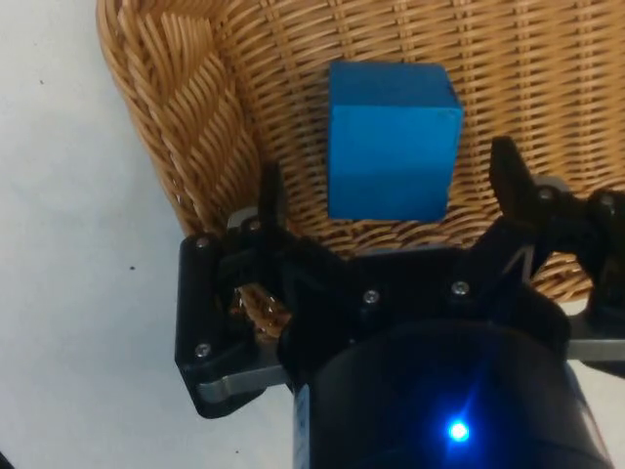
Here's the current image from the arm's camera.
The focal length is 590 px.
How broad is the cube at pixel x=392, y=142, in cm? Answer in JSON. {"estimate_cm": 5.0}
In three-dimensional space, how far apart are the cube at pixel x=392, y=142 and the weave at pixel x=195, y=88, in cm? Answer in JSON. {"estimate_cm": 8.5}
